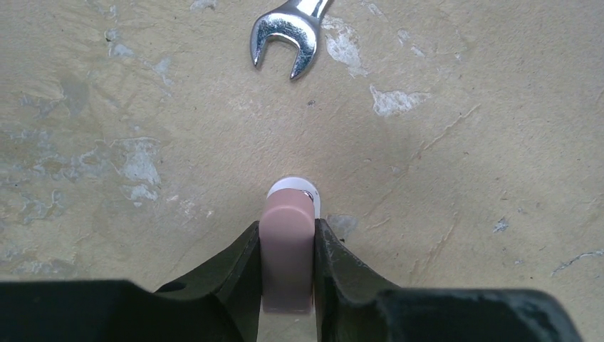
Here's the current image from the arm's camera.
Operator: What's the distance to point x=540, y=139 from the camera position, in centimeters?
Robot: 15.6 centimeters
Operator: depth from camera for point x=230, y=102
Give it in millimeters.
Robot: 156 millimeters
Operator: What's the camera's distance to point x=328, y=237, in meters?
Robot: 0.115 meters
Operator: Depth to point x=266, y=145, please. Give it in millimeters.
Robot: 158 millimeters
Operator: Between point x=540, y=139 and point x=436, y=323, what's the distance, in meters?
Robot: 0.168 meters
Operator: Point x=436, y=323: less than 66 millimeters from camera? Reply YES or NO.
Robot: YES
